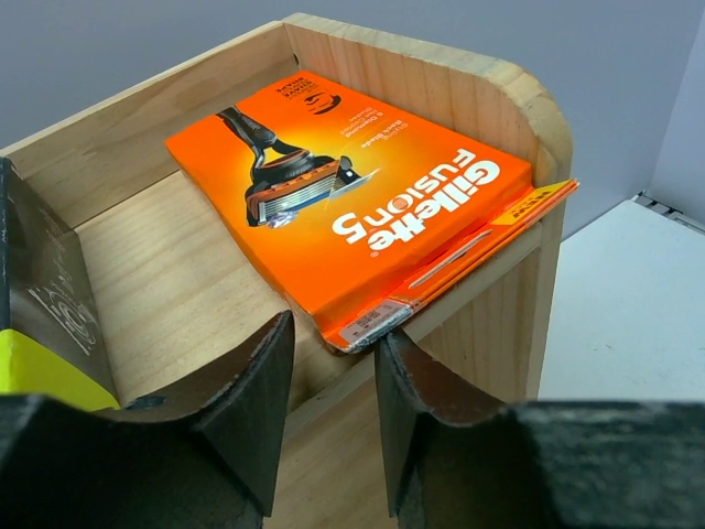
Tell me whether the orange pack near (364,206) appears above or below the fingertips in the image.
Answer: In the image, the orange pack near (364,206) is above the fingertips.
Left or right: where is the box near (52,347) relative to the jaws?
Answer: I'm going with left.
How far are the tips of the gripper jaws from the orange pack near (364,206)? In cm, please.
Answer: 4.4 centimetres.
